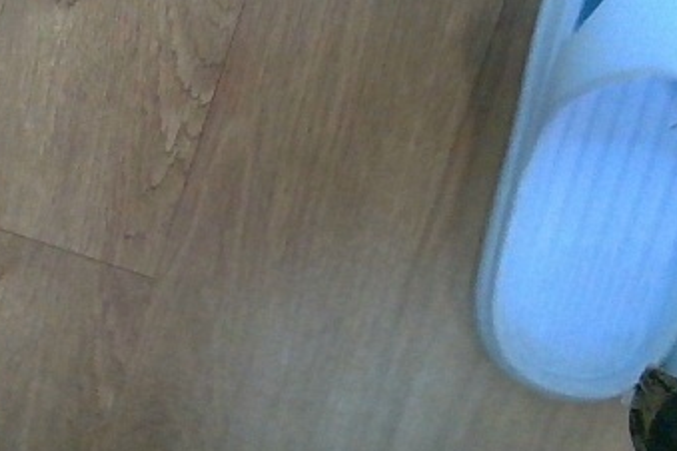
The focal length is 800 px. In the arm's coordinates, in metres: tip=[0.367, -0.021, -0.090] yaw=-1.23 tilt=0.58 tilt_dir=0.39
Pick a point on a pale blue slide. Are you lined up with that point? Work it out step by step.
Pale blue slide: at (586, 238)
Spot straight below the gripper: (260, 296)
Error right in the image: about 0.131 m
Error up in the image: about 0.027 m
Image right, in the arm's axes = (cos(yaw), sin(yaw)) = (cos(-1.23), sin(-1.23)) = (0.334, -0.942)
Image up, in the arm's axes = (-sin(yaw), cos(yaw)) = (0.942, 0.334)
Move = error right * image right + error up * image up = 0.131 * (0.334, -0.942) + 0.027 * (0.942, 0.334) = (0.069, -0.114) m
Goal = tip + move = (0.367, -0.021) + (0.069, -0.114) = (0.436, -0.135) m
Distance to move = sqrt(0.069^2 + (-0.114)^2) = 0.133 m
Lined up (within 0.02 m)? 0.133 >= 0.02, so no
